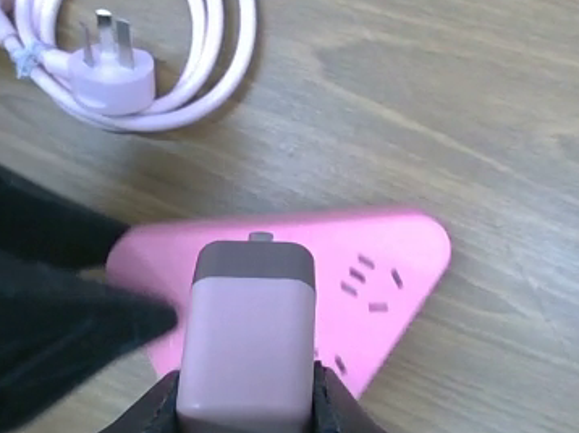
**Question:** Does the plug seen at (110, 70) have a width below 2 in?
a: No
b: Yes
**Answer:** b

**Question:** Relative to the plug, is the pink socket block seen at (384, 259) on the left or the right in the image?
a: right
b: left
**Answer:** a

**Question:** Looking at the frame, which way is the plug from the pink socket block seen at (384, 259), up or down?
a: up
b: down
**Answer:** a

